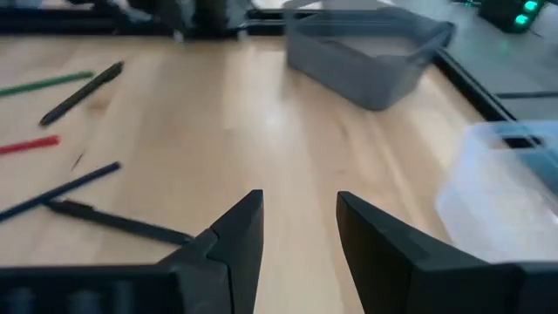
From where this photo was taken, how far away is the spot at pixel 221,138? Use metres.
0.317 metres

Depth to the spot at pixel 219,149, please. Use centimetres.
30.5 centimetres

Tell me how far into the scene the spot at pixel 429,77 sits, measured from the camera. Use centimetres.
42.1 centimetres

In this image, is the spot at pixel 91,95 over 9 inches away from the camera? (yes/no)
yes

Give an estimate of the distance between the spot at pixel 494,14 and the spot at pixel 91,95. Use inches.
139.4 inches

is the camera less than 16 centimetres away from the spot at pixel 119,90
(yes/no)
no

